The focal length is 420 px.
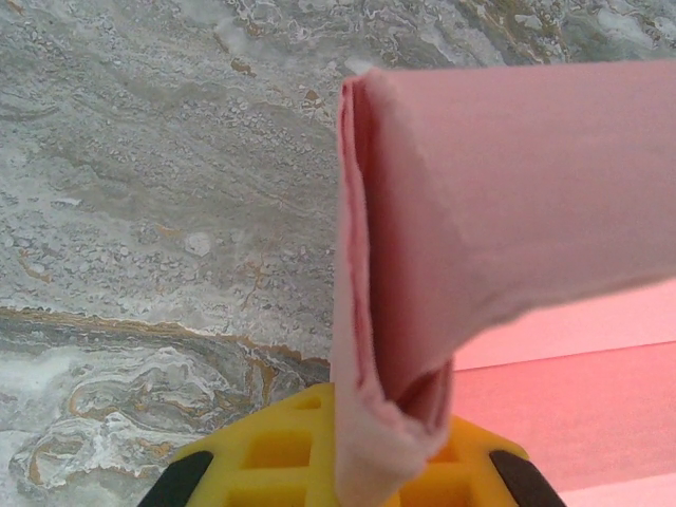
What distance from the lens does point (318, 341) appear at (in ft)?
0.602

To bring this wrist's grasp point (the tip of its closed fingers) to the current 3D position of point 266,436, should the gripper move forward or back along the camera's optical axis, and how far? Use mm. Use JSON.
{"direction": "back", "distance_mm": 23}

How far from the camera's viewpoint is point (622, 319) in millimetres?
124

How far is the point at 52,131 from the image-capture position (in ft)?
0.552

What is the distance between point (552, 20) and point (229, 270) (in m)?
0.220

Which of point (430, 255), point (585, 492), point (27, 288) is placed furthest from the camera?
point (27, 288)

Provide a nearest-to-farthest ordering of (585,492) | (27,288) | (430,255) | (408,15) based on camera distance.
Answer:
(430,255)
(585,492)
(27,288)
(408,15)

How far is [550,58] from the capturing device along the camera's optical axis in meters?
0.225

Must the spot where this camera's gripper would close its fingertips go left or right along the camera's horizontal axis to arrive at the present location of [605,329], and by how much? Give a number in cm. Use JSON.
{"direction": "right", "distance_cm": 8.0}

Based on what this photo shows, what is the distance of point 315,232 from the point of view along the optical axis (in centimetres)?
18.8

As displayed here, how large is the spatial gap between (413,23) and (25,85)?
17.7cm

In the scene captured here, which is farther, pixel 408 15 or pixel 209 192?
pixel 408 15

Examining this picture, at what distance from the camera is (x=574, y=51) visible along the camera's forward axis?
228 millimetres

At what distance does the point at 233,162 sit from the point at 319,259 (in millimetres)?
57

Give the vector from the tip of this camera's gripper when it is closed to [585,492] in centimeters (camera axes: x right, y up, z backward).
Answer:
(7.0, -3.5, -2.7)

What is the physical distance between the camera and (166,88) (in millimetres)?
180

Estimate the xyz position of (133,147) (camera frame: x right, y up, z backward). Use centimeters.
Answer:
(-8.9, 4.5, -17.4)

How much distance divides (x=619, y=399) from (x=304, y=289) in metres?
0.122

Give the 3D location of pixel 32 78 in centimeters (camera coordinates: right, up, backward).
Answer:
(-12.8, 7.2, -16.9)

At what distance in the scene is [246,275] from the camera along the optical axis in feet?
0.589

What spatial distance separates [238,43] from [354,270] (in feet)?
0.555

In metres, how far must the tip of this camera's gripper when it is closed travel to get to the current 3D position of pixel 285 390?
0.092

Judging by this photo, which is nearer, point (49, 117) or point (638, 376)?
point (638, 376)

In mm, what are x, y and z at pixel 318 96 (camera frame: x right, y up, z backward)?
(-12, 74, -194)

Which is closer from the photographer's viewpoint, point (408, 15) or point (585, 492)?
point (585, 492)

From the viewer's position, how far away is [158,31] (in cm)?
18.1

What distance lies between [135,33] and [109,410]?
159mm
